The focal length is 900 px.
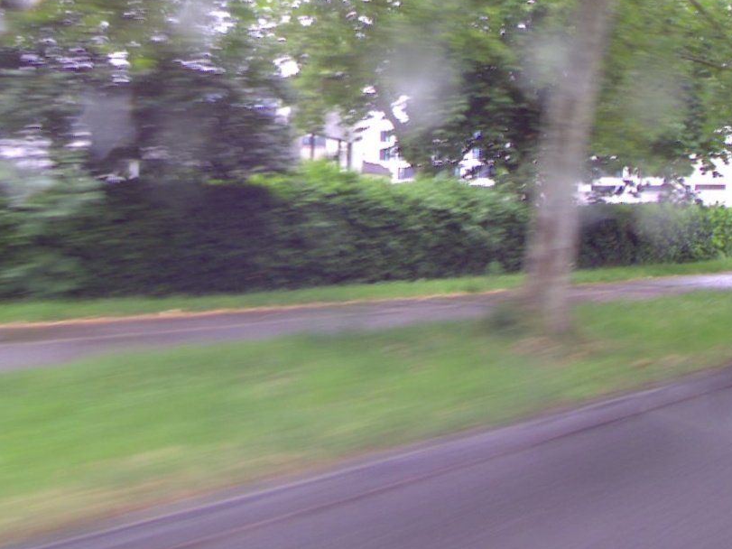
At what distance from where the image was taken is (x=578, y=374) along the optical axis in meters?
8.59

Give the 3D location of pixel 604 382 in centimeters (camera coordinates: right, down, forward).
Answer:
(208, 91, 827)

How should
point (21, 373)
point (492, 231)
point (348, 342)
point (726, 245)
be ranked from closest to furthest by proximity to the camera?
1. point (21, 373)
2. point (348, 342)
3. point (492, 231)
4. point (726, 245)

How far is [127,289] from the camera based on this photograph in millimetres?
17037

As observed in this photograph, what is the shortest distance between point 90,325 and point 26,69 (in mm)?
9263

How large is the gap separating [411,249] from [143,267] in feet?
26.9

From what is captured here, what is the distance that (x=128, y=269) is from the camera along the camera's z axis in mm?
16939

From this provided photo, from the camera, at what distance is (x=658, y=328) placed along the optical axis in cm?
1251

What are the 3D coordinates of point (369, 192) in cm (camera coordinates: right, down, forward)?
(5, -196, 2230)

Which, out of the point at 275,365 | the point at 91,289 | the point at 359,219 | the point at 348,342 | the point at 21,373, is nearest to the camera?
the point at 21,373

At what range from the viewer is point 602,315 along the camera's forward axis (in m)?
13.2

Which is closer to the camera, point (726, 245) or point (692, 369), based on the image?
point (692, 369)

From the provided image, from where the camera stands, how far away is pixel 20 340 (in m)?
10.1

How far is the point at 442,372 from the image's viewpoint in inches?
332

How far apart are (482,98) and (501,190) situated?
462 centimetres

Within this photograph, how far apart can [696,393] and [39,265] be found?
10755 millimetres

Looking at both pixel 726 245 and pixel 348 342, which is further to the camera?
pixel 726 245

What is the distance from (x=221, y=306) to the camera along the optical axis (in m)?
15.0

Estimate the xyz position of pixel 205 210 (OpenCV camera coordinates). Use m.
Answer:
(-3.35, -1.28, 18.39)

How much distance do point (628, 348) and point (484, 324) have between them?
1620 millimetres

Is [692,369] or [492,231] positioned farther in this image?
[492,231]

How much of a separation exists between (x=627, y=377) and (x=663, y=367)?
0.75 meters

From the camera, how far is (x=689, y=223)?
126 ft
